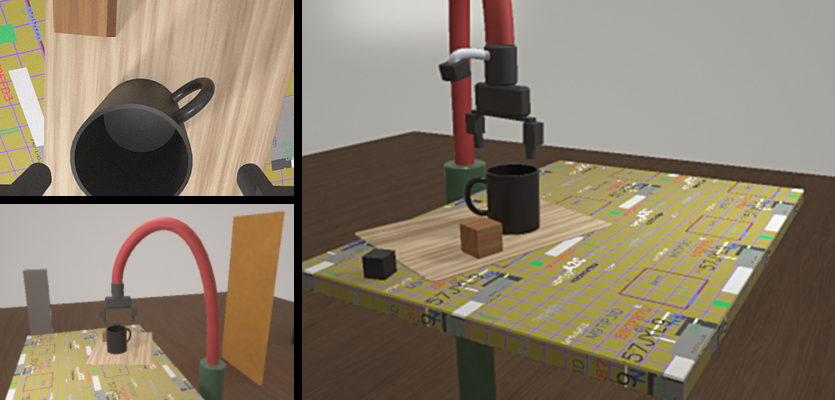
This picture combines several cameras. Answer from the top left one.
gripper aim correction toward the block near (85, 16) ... 5 cm left, 9 cm up
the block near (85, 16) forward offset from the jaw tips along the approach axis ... 8 cm
